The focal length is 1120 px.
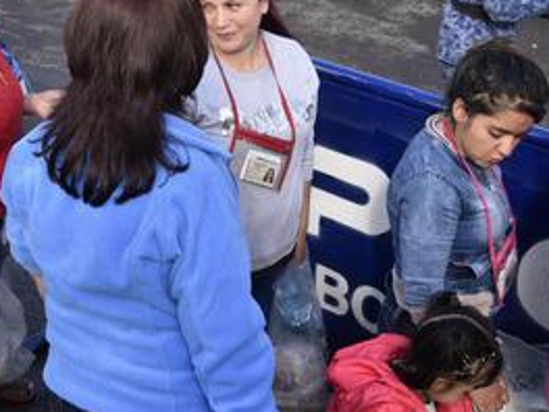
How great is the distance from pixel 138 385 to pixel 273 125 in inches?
43.3

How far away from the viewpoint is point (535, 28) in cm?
817

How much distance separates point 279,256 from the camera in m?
3.38

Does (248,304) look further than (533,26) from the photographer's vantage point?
No

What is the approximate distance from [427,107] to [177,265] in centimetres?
151

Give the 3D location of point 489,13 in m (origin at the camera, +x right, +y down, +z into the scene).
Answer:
(0.86, -0.77, 4.51)

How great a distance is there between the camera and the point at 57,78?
7.12m

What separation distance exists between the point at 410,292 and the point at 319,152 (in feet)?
3.05

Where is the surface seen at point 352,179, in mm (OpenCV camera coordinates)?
(257, -87, 3715)

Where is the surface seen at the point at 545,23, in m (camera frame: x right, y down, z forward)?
(1.99, -1.34, 8.26)

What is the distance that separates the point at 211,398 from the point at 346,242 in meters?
1.60

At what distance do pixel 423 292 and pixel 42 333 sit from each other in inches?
76.9

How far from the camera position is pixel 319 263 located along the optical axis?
3.90 meters

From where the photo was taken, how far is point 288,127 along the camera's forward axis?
3192mm

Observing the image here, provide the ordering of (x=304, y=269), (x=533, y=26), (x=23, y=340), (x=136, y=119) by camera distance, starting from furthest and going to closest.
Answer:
(x=533, y=26), (x=23, y=340), (x=304, y=269), (x=136, y=119)

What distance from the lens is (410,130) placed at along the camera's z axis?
3504 millimetres

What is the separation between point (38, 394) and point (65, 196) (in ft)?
7.33

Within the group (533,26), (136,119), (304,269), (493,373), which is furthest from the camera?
(533,26)

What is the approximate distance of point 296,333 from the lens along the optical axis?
350 centimetres

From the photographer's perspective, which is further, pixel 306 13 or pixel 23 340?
pixel 306 13

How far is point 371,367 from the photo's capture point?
266 cm

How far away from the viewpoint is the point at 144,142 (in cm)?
205

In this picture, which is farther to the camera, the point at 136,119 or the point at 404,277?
the point at 404,277
